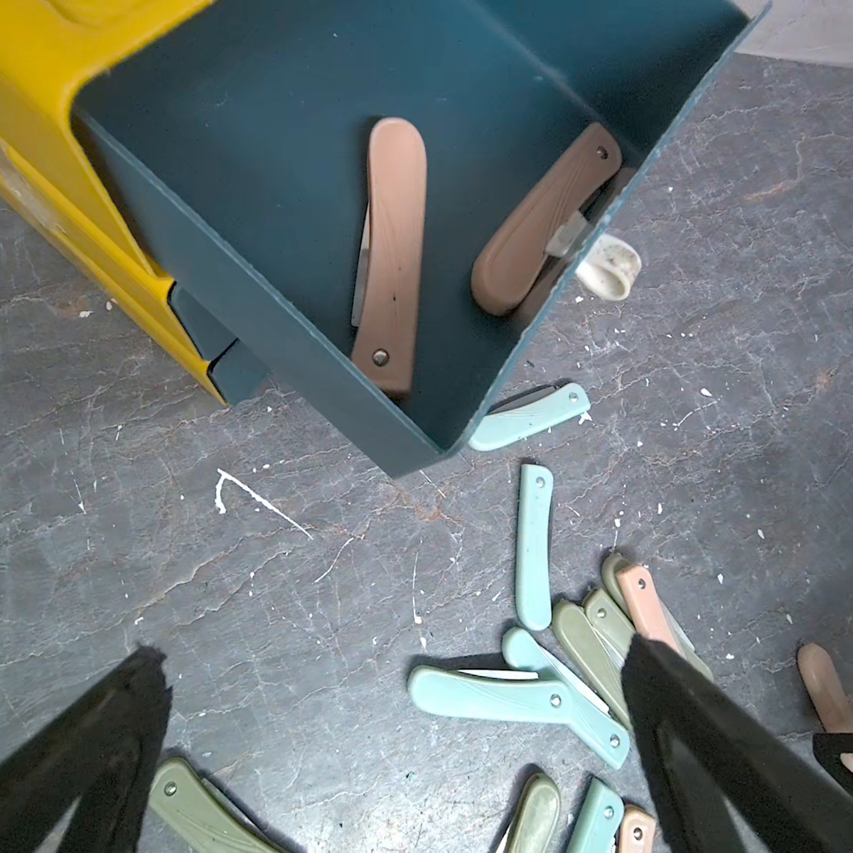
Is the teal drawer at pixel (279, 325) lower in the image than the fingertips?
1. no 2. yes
1.
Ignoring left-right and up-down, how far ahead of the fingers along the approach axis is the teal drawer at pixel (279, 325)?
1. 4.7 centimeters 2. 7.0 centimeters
1.
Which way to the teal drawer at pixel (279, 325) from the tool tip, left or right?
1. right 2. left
2.
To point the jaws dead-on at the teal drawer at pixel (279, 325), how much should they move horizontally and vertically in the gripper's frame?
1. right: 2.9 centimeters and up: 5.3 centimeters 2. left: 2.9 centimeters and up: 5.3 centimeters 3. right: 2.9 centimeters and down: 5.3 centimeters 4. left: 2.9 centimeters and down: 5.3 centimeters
2.
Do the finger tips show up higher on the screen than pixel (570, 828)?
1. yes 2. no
1.
